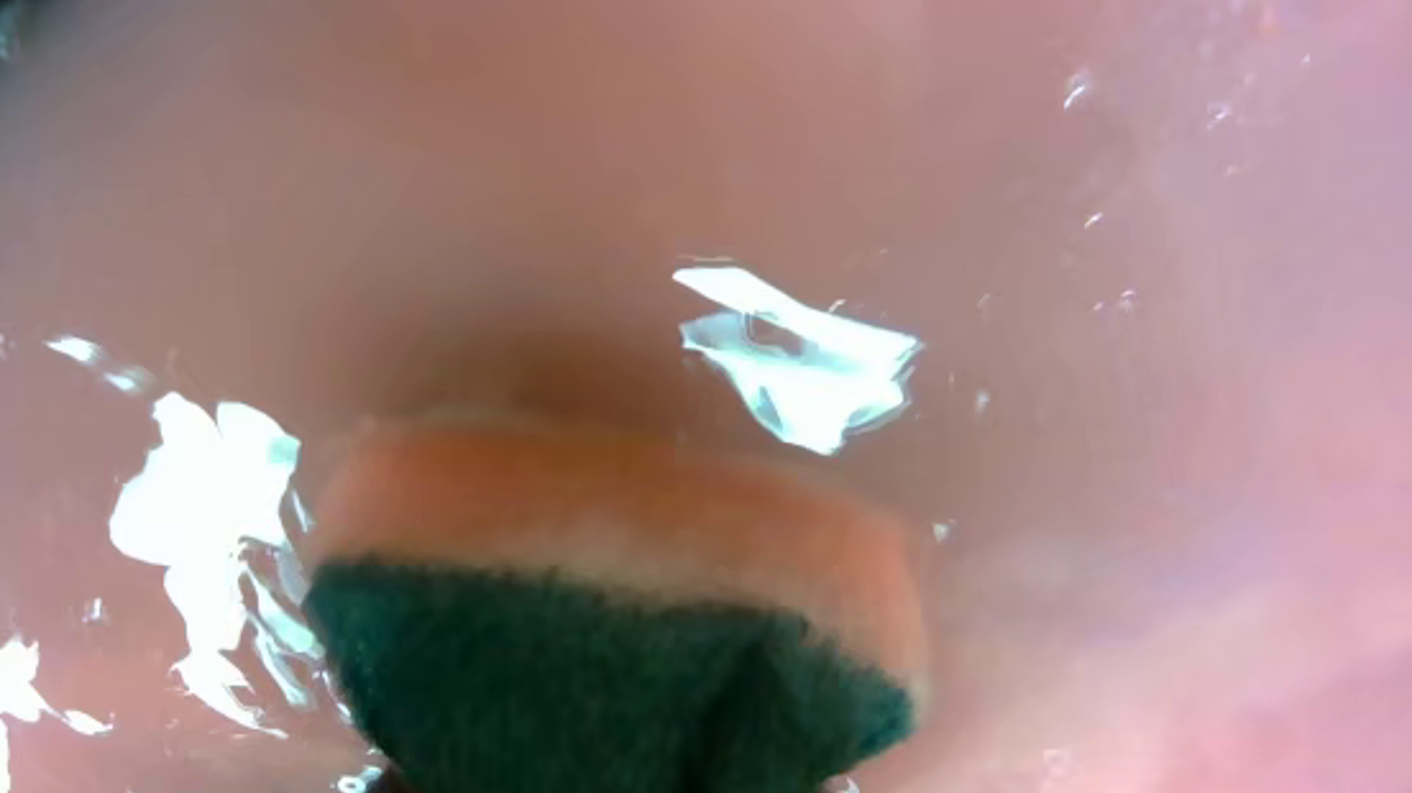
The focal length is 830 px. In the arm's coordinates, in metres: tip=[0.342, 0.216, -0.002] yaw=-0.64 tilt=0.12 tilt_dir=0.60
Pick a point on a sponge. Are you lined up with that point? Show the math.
Sponge: at (612, 607)
Where the gripper would land: (587, 749)
Error right in the picture ≈ 0.002 m
Error up in the picture ≈ 0.026 m
Picture right, in the arm's axes = (cos(yaw), sin(yaw)) = (cos(-0.64), sin(-0.64)) = (0.802, -0.597)
Picture up, in the arm's axes = (-sin(yaw), cos(yaw)) = (0.597, 0.802)
Move = error right · picture right + error up · picture up = 0.002 · (0.802, -0.597) + 0.026 · (0.597, 0.802) = (0.017, 0.020) m
New position = tip + move = (0.342, 0.216) + (0.017, 0.020) = (0.359, 0.236) m
Distance to move = √(0.017² + 0.020²) = 0.026 m
Lined up (within 0.02 m)? 0.026 ≥ 0.02, so no
